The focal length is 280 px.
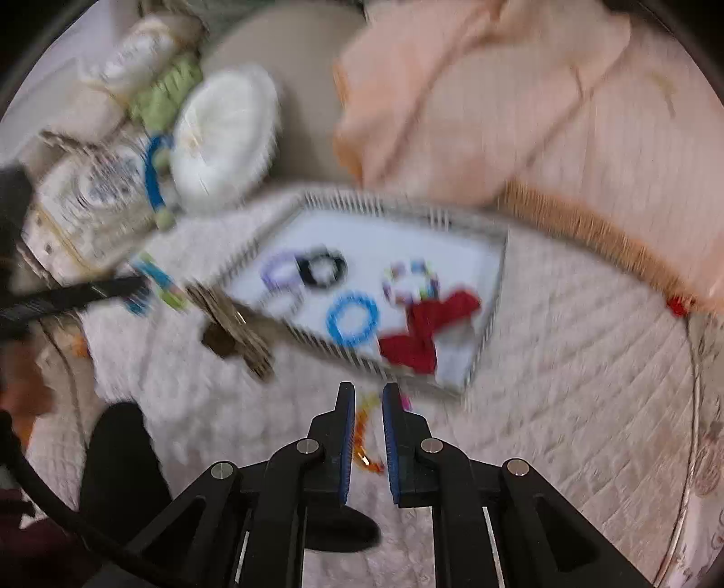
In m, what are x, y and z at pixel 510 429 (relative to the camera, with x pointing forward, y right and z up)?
(0.209, 0.129, -0.095)

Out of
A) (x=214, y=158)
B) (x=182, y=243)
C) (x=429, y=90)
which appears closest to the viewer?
(x=429, y=90)

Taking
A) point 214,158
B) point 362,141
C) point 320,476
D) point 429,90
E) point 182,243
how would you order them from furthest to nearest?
point 182,243
point 214,158
point 362,141
point 429,90
point 320,476

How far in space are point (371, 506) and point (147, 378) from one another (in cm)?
32.6

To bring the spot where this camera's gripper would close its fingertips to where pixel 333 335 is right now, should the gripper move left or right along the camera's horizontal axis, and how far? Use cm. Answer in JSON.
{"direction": "left", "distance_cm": 3.3}

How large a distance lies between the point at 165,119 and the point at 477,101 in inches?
33.43

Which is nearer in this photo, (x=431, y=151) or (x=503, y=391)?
(x=503, y=391)

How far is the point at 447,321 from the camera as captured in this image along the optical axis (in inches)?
9.81

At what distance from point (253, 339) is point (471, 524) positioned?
274 mm

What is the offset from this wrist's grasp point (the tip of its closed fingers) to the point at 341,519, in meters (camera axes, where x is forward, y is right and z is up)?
(0.019, -0.015, -0.092)

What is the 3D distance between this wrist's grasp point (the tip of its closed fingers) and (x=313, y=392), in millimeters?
140

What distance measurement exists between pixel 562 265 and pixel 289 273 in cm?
37.7

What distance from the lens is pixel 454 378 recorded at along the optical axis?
0.245 metres

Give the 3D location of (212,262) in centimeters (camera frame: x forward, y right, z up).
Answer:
(42.5, -26.0, 10.2)

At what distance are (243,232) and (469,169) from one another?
40.1cm

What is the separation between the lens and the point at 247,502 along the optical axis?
0.063 metres

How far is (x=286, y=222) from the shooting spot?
1.359 feet

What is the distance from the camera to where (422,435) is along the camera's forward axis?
0.082 m

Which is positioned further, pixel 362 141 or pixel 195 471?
pixel 362 141

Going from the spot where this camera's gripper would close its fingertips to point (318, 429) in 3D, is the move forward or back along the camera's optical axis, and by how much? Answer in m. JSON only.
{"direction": "back", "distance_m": 0.042}

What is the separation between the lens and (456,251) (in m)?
0.345

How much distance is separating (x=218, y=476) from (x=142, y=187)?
2.755 feet

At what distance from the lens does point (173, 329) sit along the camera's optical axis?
0.336m

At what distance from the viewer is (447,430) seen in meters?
0.219

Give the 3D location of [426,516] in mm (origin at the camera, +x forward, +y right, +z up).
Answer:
(176, 49, -152)

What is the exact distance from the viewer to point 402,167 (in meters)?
0.420
